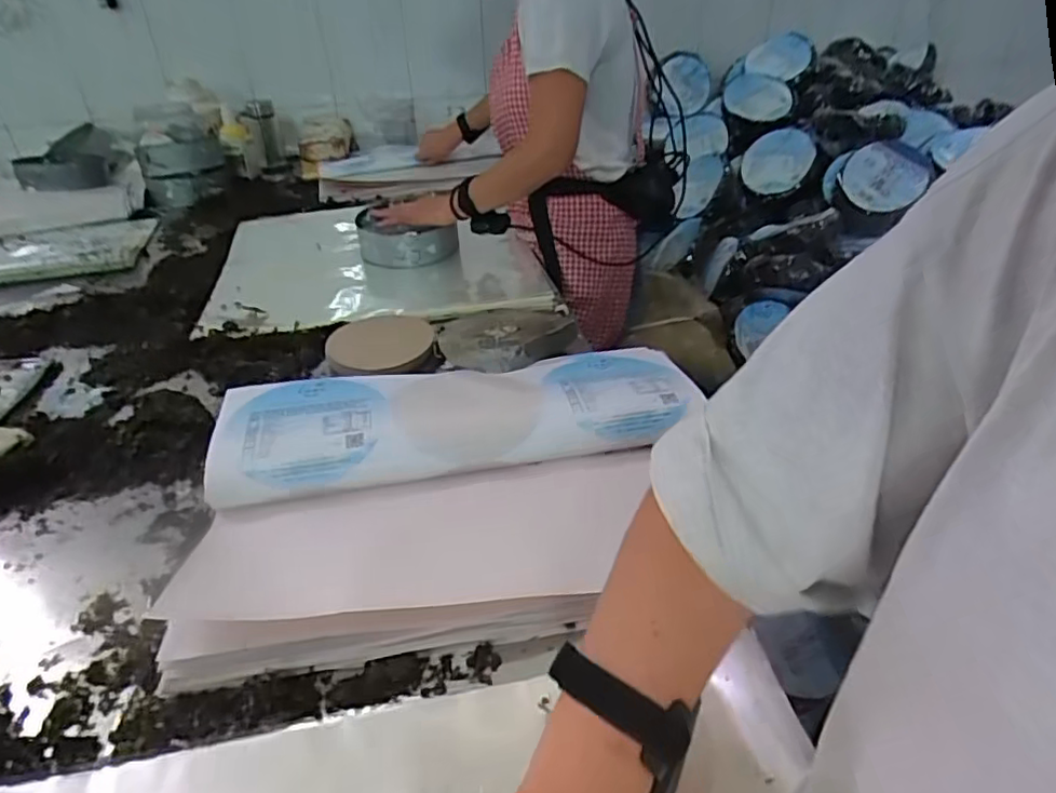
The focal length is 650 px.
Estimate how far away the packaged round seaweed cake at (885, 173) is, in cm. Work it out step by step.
Opposite edges: (840, 177), (933, 177)
Physical size ≈ 17.0 cm
Size in the image = 933 - 840 = 93 px
Depth = focal length · physical size / size in the image = 650 · 17.0 / 93 = 118.8 cm
